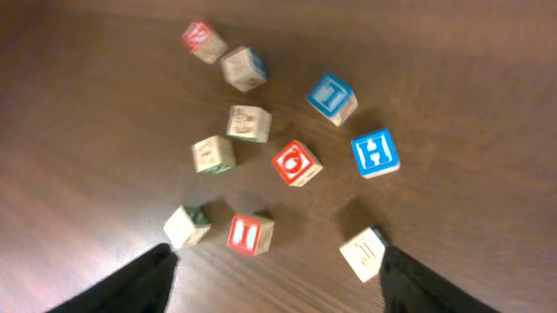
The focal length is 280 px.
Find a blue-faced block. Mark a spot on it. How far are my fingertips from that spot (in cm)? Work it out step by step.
Where the fingertips would meet: pixel (275, 259), depth: about 9.5 cm
Blue-faced block: pixel (376, 155), depth: about 21.5 cm
Forward = object depth - fingertip depth = 21.5 - 9.5 = 12.0 cm
Right of the fingertips: about 7.7 cm
Down from the fingertips: about -3.5 cm
Total distance = sqrt(forward^2 + right^2 + down^2) = sqrt(12.0^2 + 7.7^2 + (-3.5)^2) = 14.7 cm
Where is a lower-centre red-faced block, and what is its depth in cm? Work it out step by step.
Location: (250, 236)
Opposite edges: (231, 230), (271, 239)
Apparent size = sqrt((271 - 231)^2 + (239 - 230)^2) = 41 px
Actual size: about 3.9 cm
Distance from the camera = focal length * actual size / apparent size = 280 * 3.9 / 41 = 26.6 cm
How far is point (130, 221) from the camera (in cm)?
36.1
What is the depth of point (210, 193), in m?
0.314
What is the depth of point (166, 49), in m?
0.376
